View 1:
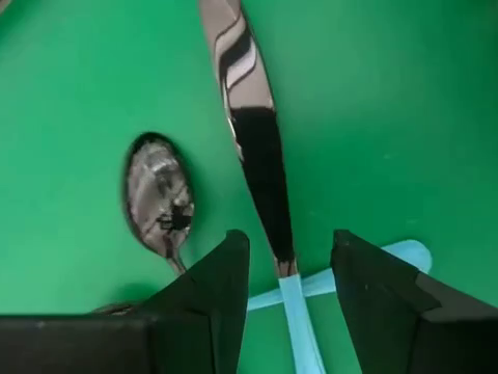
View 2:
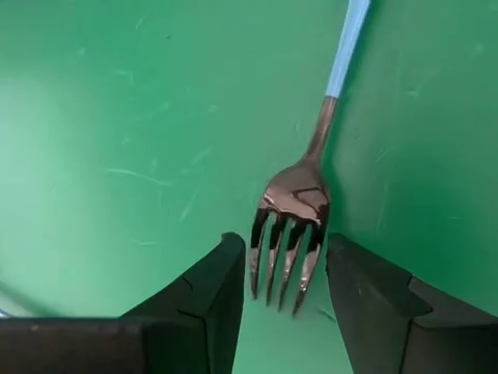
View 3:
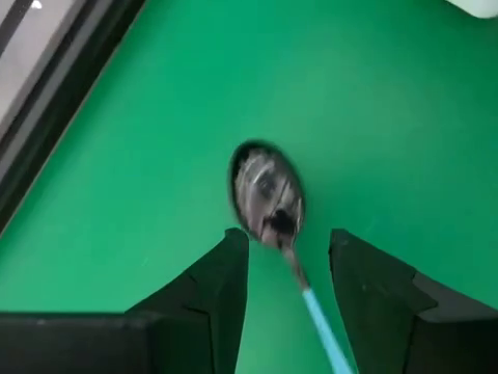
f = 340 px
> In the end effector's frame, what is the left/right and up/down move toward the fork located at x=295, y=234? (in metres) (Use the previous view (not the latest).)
0.002 metres right and 0.003 metres up.
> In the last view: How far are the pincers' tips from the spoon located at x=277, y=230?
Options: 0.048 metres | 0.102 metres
0.048 metres
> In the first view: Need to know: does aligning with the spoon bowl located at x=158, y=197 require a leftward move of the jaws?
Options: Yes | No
Yes
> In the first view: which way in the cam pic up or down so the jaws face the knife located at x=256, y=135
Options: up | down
up
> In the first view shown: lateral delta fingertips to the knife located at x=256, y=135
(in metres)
0.012 metres left.
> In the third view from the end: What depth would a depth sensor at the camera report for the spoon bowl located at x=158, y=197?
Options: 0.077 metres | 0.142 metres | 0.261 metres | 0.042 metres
0.142 metres
